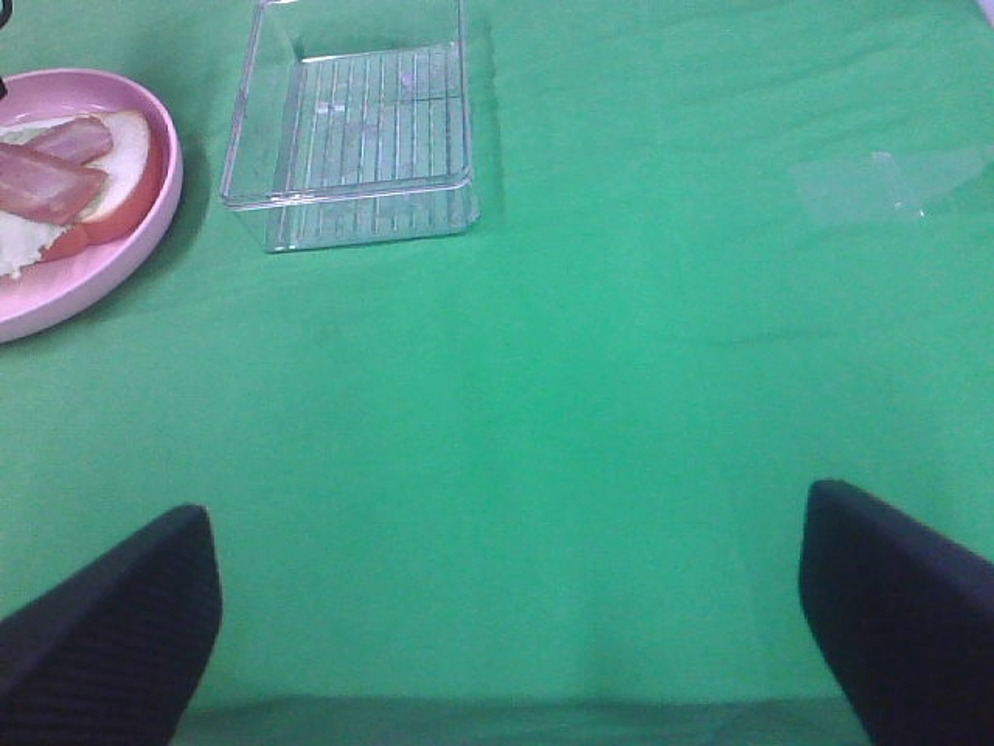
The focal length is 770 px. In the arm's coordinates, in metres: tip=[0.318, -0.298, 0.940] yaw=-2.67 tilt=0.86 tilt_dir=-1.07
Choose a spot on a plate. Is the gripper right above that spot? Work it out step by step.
Plate: pixel (50, 291)
Going straight down, the gripper lands at: (501, 681)
Error right in the picture ≈ -0.242 m
Error up in the picture ≈ 0.201 m
Picture right, in the arm's axes = (cos(yaw), sin(yaw)) = (cos(-2.67), sin(-2.67)) = (-0.891, -0.454)
Picture up, in the arm's axes = (-sin(yaw), cos(yaw)) = (0.454, -0.891)
Move = error right * picture right + error up * picture up = -0.242 * (-0.891, -0.454) + 0.201 * (0.454, -0.891) = (0.307, -0.069) m
Goal = tip + move = (0.318, -0.298) + (0.307, -0.069) = (0.625, -0.367) m
Length of the move = sqrt(0.307^2 + (-0.069)^2) = 0.315 m
Lined up (within 0.02 m)? 0.315 >= 0.02, so no
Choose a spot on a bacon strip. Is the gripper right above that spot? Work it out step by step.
Bacon strip: pixel (42, 187)
Going straight down, the gripper lands at: (501, 681)
Error right in the picture ≈ -0.252 m
Error up in the picture ≈ 0.259 m
Picture right, in the arm's axes = (cos(yaw), sin(yaw)) = (cos(-2.67), sin(-2.67)) = (-0.891, -0.454)
Picture up, in the arm's axes = (-sin(yaw), cos(yaw)) = (0.454, -0.891)
Move = error right * picture right + error up * picture up = -0.252 * (-0.891, -0.454) + 0.259 * (0.454, -0.891) = (0.342, -0.116) m
Goal = tip + move = (0.318, -0.298) + (0.342, -0.116) = (0.660, -0.414) m
Length of the move = sqrt(0.342^2 + (-0.116)^2) = 0.361 m
Lined up (within 0.02 m)? 0.361 >= 0.02, so no
